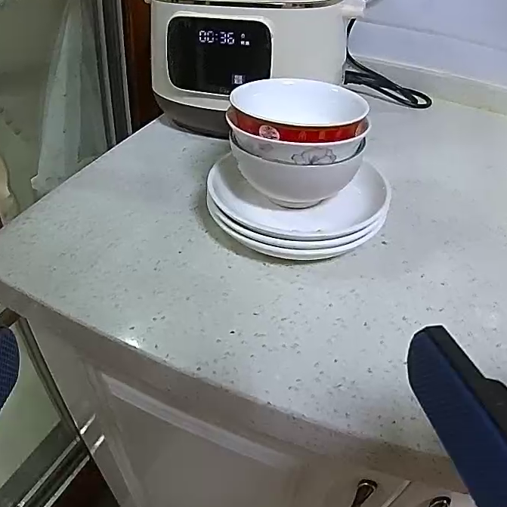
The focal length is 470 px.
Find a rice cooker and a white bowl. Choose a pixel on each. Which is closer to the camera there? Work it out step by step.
Rice cooker: at (243, 10), depth ≈ 41.1 cm
White bowl: at (298, 187), depth ≈ 32.0 cm
Compare the depths: 32.0 < 41.1
Closer to the camera: white bowl
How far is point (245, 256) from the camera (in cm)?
30.9
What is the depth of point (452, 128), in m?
0.498
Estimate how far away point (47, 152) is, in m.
0.639
